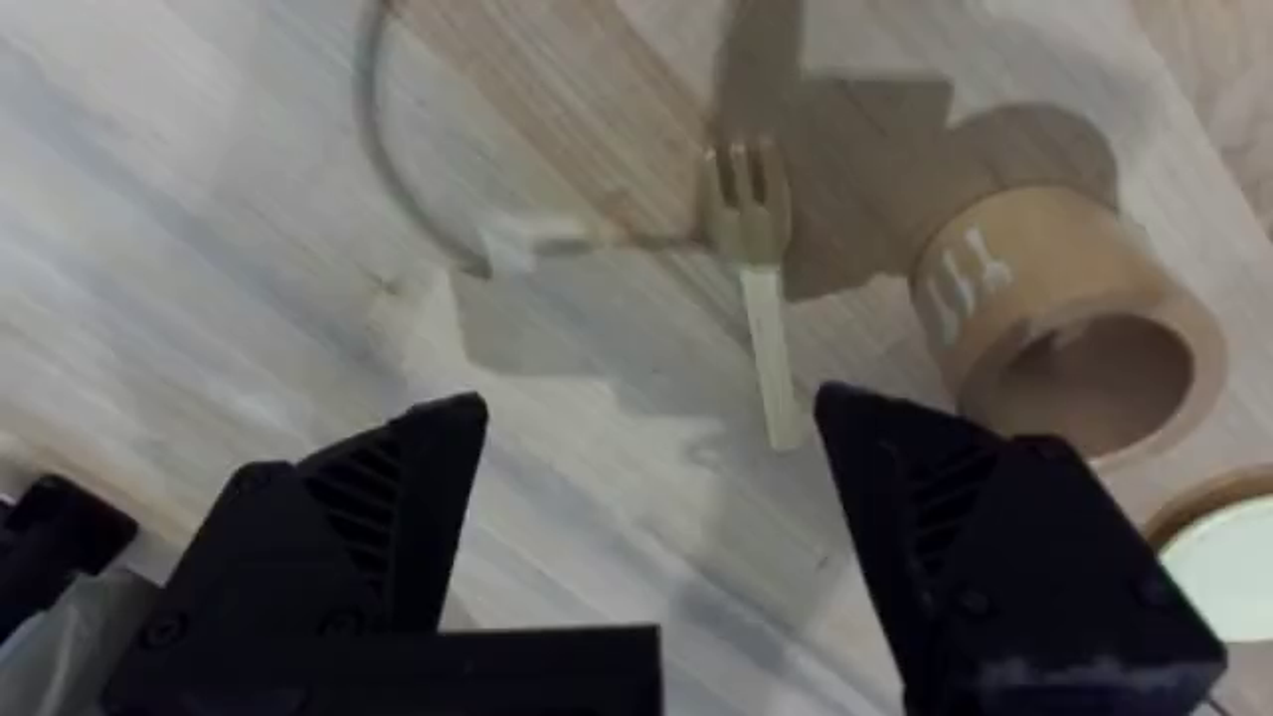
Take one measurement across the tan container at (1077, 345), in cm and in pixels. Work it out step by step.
Physical size ≈ 7.8 cm
Edge pixels: (952, 222), (1166, 446)
Size in the image = √((1166 - 952)² + (446 - 222)²) = 310 px
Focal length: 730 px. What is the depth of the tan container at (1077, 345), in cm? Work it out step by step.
Distance = focal length × physical size / size in the image = 730 × 7.8 / 310 = 18.4 cm
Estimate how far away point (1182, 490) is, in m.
0.26
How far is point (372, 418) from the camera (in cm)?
28.3
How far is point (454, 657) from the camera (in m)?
0.10
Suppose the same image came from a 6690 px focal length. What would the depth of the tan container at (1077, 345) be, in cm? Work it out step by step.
Distance = focal length × physical size / size in the image = 6690 × 7.8 / 310 = 168.3 cm
